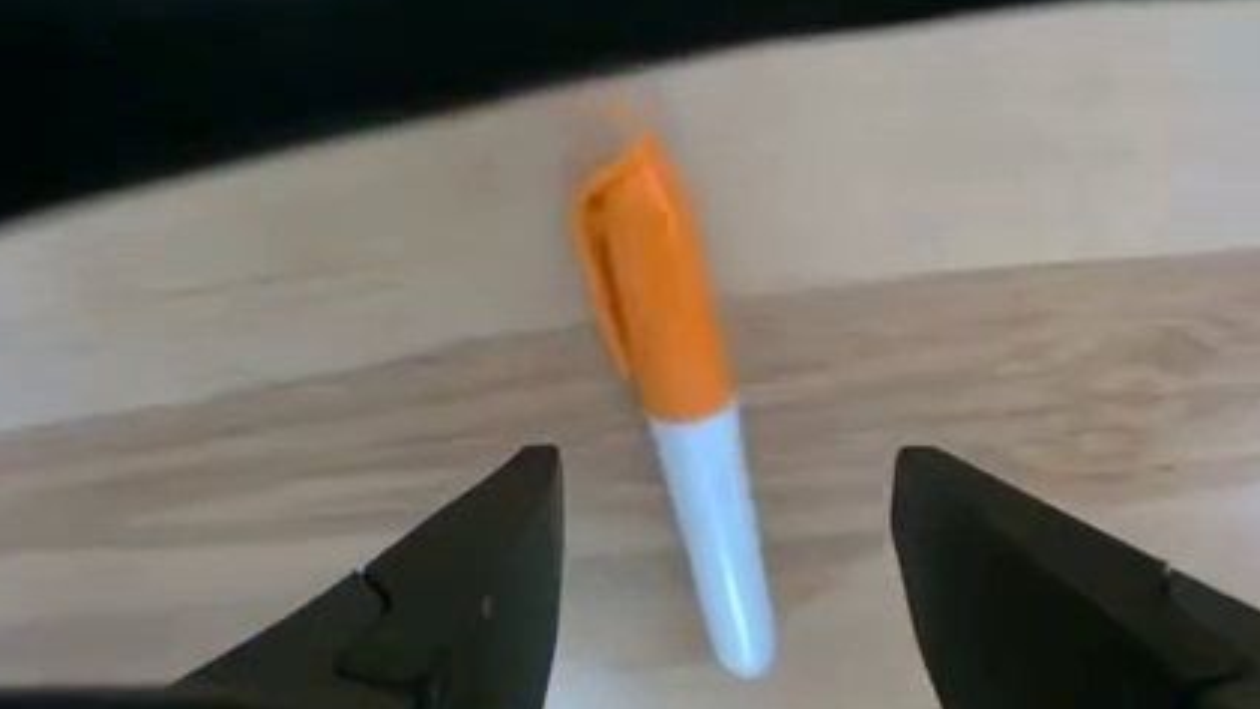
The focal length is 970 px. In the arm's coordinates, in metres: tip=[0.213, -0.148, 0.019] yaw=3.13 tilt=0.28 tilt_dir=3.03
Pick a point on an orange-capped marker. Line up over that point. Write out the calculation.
Orange-capped marker: at (674, 393)
Where the gripper would land: (682, 415)
Gap right in the image ≈ -0.001 m
Gap up in the image ≈ 0.003 m
Image right, in the arm's axes = (cos(yaw), sin(yaw)) = (cos(3.13), sin(3.13)) = (-1.000, 0.012)
Image up, in the arm's axes = (-sin(yaw), cos(yaw)) = (-0.012, -1.000)
Move = gap right · image right + gap up · image up = -0.001 · (-1.000, 0.012) + 0.003 · (-0.012, -1.000) = (0.001, -0.003) m
Target = tip + move = (0.213, -0.148) + (0.001, -0.003) = (0.214, -0.151) m
Distance to move = √(0.001² + (-0.003)²) = 0.003 m
Lined up before the move (within 0.02 m)? 0.003 < 0.02, so yes
